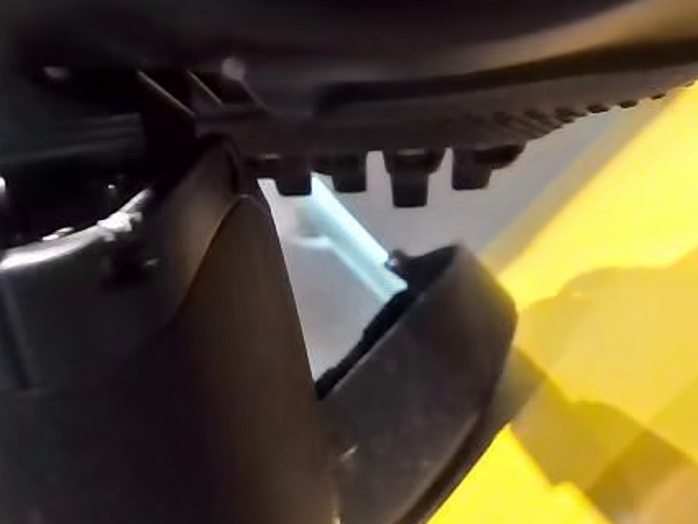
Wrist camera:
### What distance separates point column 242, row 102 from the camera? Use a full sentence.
The estimated depth of point column 242, row 102 from the camera is 2.6 inches.

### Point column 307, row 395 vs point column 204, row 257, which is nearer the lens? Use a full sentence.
Between point column 204, row 257 and point column 307, row 395, the nearer to the camera turns out to be point column 204, row 257.

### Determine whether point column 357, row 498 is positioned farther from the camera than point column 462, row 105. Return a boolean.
true

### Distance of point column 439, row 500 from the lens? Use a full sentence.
From where the picture was taken, point column 439, row 500 is about 5.7 inches away.

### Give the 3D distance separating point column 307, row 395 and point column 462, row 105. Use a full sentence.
Point column 307, row 395 and point column 462, row 105 are 2.1 inches apart.

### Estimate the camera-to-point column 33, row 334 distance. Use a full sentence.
The camera is separated from point column 33, row 334 by 2.0 inches.

